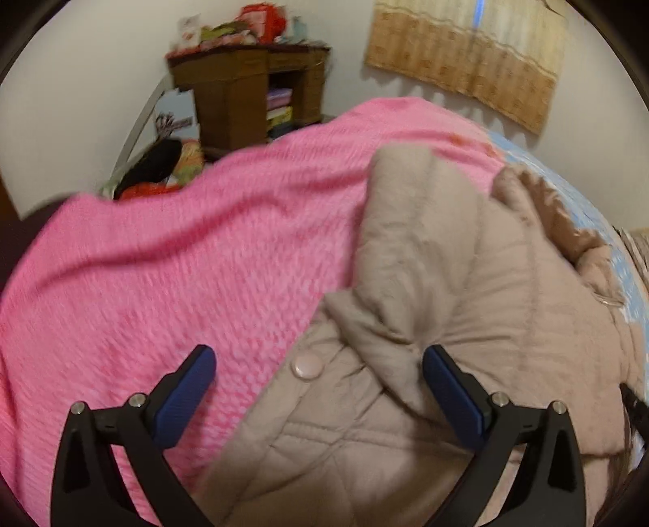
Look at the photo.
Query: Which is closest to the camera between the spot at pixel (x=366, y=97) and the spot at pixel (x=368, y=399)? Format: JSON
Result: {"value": "spot at pixel (x=368, y=399)"}
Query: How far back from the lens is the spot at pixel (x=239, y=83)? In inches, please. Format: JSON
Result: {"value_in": 39}
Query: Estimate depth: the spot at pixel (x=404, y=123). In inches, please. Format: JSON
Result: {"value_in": 19}
